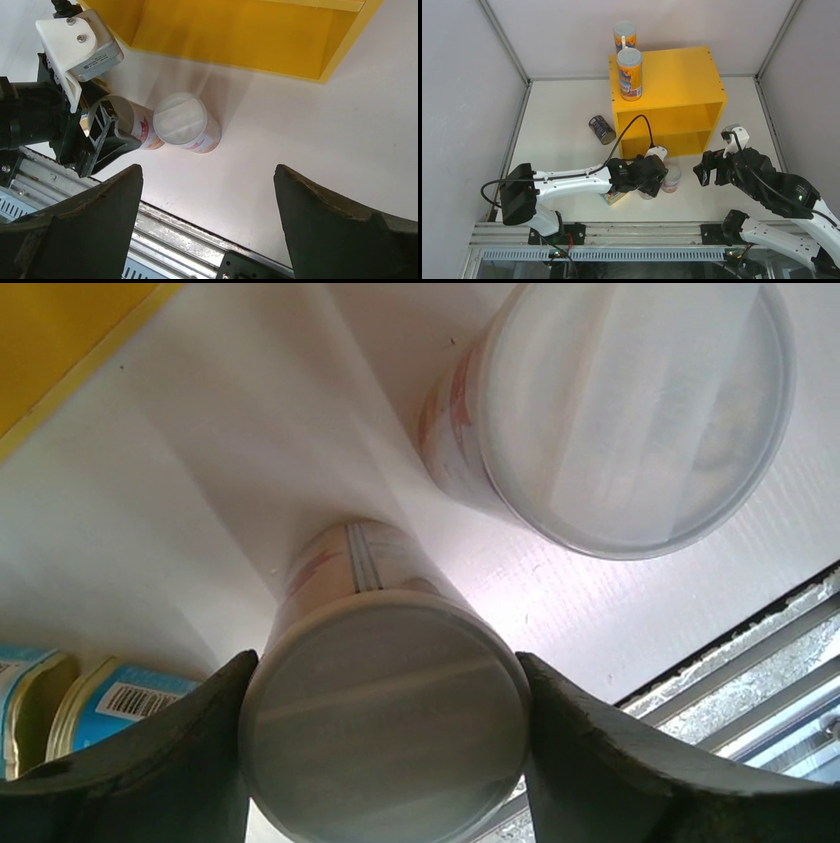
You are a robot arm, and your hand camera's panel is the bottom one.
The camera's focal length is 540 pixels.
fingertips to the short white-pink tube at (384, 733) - 3 cm
